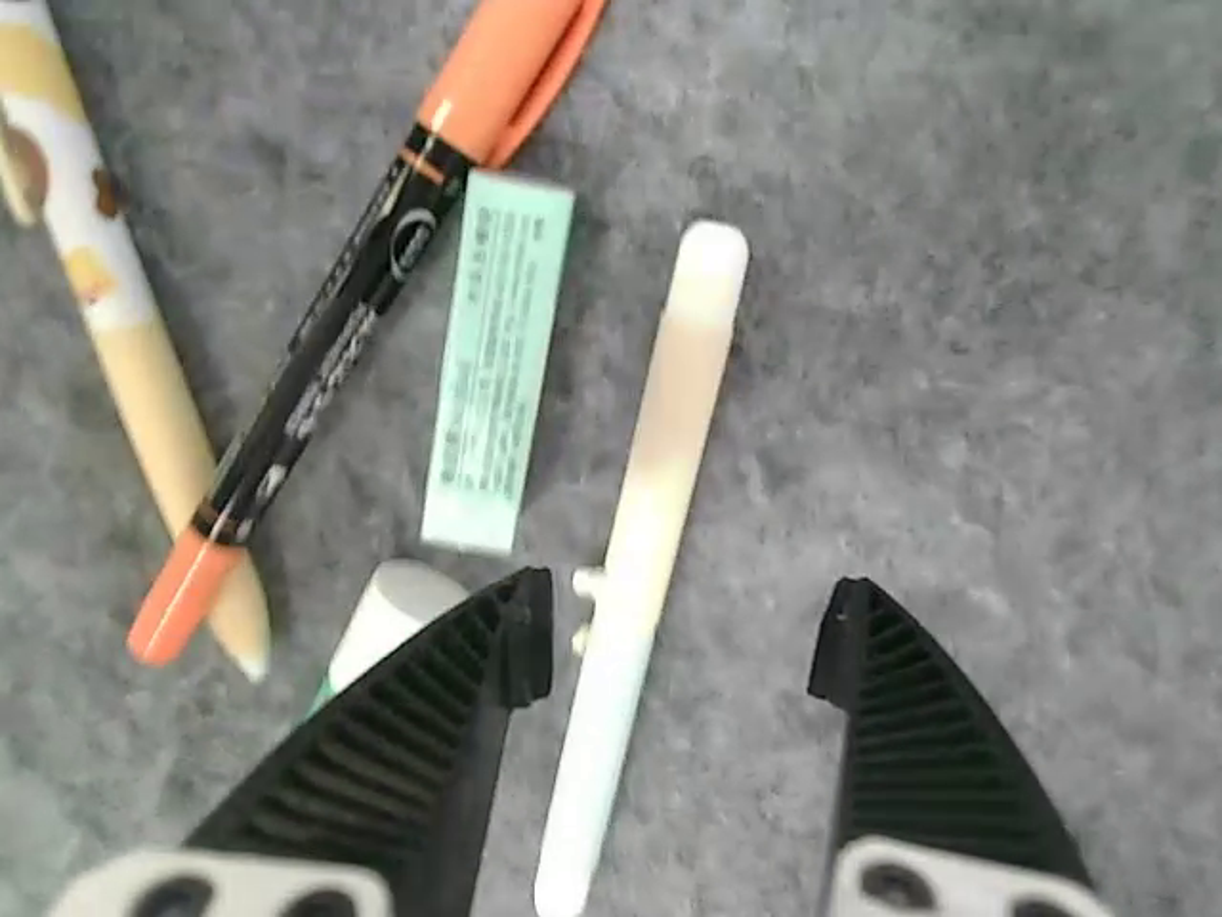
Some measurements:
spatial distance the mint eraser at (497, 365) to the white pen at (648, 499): 0.034 meters
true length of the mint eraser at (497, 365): 0.061 meters
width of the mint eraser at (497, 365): 0.016 meters
